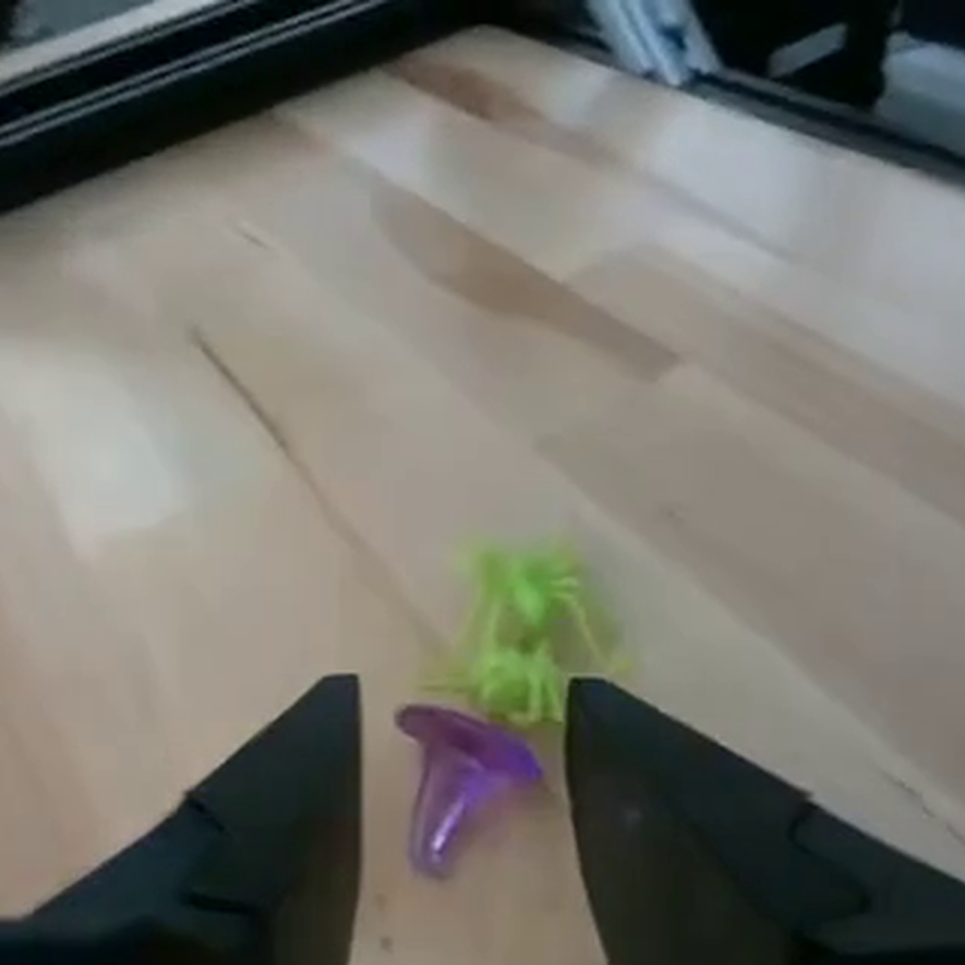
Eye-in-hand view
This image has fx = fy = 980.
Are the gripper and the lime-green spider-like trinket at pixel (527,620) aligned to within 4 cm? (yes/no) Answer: Yes
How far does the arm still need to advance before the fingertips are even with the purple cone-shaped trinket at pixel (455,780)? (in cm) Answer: 3.1 cm forward.
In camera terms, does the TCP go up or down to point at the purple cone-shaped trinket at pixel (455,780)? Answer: Needs to go down.
